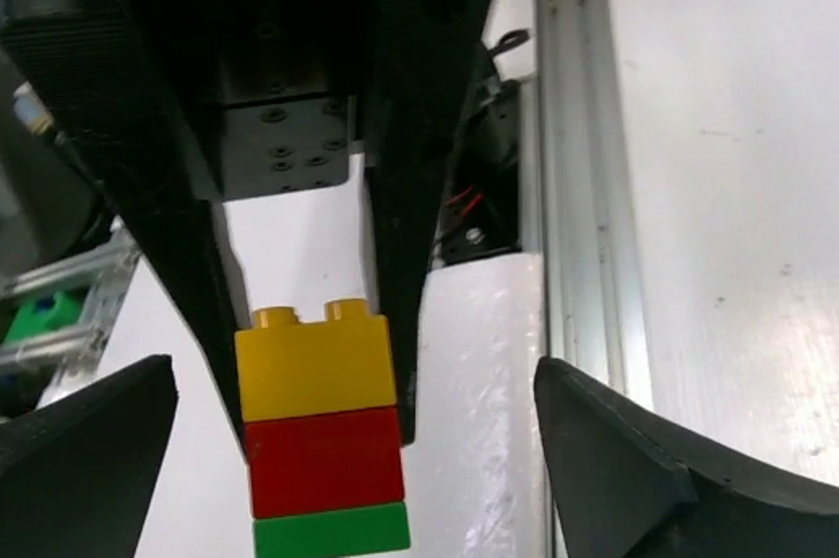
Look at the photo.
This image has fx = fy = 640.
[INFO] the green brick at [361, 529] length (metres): 0.031
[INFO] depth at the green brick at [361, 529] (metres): 0.128
